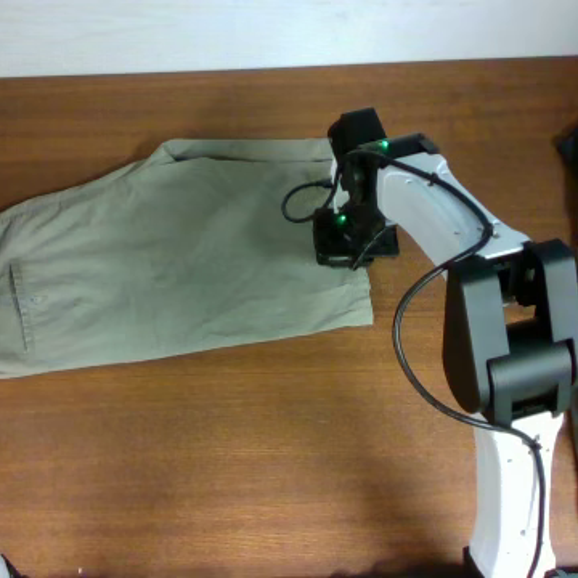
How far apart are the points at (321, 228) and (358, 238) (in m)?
0.06
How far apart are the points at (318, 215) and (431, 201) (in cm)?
26.3
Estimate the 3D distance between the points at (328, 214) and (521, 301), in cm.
33.9
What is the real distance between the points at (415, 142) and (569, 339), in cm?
26.1
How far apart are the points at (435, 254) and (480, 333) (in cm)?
11.0
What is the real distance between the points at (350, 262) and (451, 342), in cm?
31.7
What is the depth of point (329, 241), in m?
0.89
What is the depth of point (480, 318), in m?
0.55
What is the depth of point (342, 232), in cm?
86.7
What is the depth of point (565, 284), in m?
0.56
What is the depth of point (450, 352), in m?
0.60
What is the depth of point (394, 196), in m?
0.69
